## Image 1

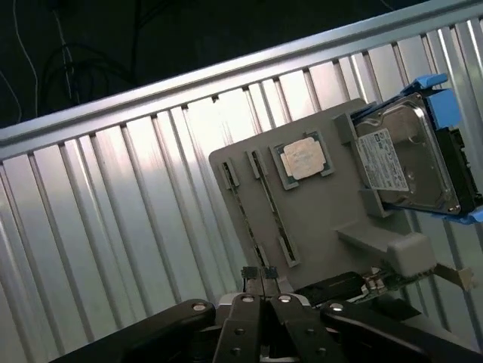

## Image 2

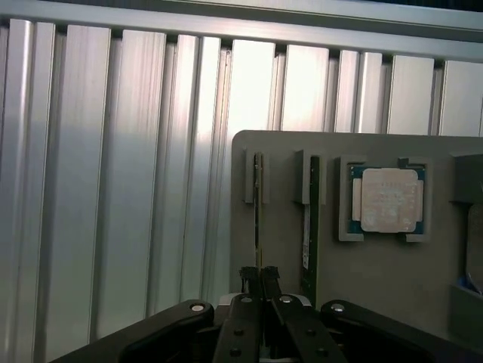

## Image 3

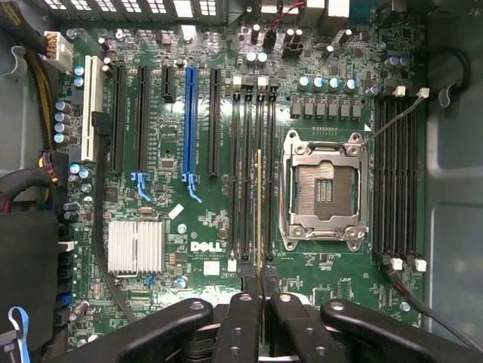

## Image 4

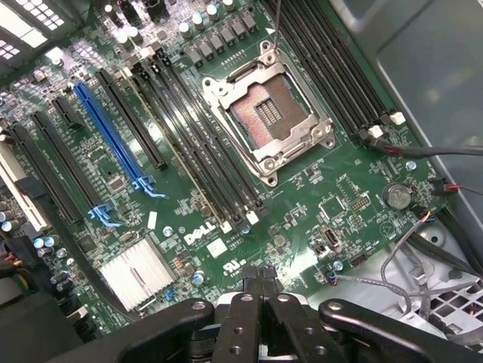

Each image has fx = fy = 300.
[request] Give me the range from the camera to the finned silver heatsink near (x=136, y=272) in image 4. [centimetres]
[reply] Along the camera's viewing axis, the finned silver heatsink near (x=136, y=272) in image 4 is 23.3 cm out.
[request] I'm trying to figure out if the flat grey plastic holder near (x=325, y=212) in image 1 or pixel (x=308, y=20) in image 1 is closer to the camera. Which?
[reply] Of the flat grey plastic holder near (x=325, y=212) in image 1 and pixel (x=308, y=20) in image 1, the one in front from the camera's view is the flat grey plastic holder near (x=325, y=212) in image 1.
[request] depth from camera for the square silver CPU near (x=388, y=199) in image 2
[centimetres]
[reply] The square silver CPU near (x=388, y=199) in image 2 is at a depth of 19.6 cm.
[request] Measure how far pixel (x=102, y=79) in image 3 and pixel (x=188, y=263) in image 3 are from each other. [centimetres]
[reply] The actual distance between pixel (x=102, y=79) in image 3 and pixel (x=188, y=263) in image 3 is close to 17.4 cm.
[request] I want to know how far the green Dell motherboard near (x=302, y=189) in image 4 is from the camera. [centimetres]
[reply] Along the camera's viewing axis, the green Dell motherboard near (x=302, y=189) in image 4 is 24.2 cm out.
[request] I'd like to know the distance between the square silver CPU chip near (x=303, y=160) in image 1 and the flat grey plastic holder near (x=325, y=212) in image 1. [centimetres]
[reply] The straight-line distance between the square silver CPU chip near (x=303, y=160) in image 1 and the flat grey plastic holder near (x=325, y=212) in image 1 is 7.0 cm.
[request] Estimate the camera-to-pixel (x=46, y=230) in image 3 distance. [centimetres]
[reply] The distance between the lens and pixel (x=46, y=230) in image 3 is 21.5 cm.
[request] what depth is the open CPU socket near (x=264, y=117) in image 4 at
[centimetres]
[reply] The range from the camera to the open CPU socket near (x=264, y=117) in image 4 is 24.0 cm.
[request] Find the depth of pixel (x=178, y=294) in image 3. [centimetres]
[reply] The distance from the camera to pixel (x=178, y=294) in image 3 is 25.3 cm.
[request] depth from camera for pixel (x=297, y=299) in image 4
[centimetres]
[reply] From the lens, pixel (x=297, y=299) in image 4 is about 10.9 cm away.
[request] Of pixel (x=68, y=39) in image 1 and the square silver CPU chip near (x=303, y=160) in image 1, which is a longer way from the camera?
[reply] Between pixel (x=68, y=39) in image 1 and the square silver CPU chip near (x=303, y=160) in image 1, the one lying at greater depth is pixel (x=68, y=39) in image 1.
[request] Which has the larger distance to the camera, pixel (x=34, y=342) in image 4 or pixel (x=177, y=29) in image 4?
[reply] Between pixel (x=34, y=342) in image 4 and pixel (x=177, y=29) in image 4, the object deeper in the scene is pixel (x=177, y=29) in image 4.
